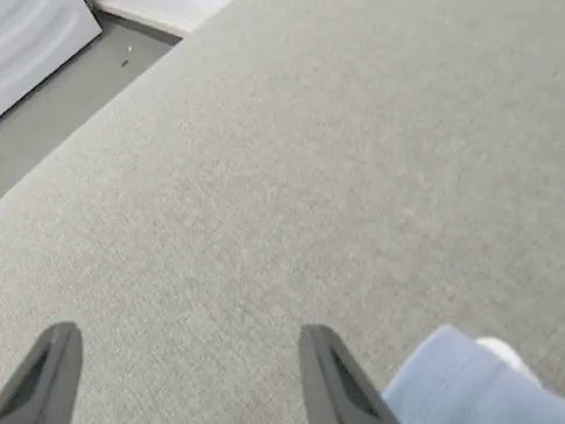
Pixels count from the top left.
For this image, determine the depth of the point at (329, 253). (Unit: cm)
26.7 cm

Tell me by how much the point at (346, 27) is farther from the camera than the point at (371, 305). (Unit: cm)
14.7 cm

Report the depth value at the point at (418, 65). (Unit: cm)
33.9 cm

In this picture, how far from the camera is the point at (35, 306) in cm?
31.3 cm

Tell me: the point at (129, 395) or the point at (285, 141), which is nearer the camera?
The point at (129, 395)

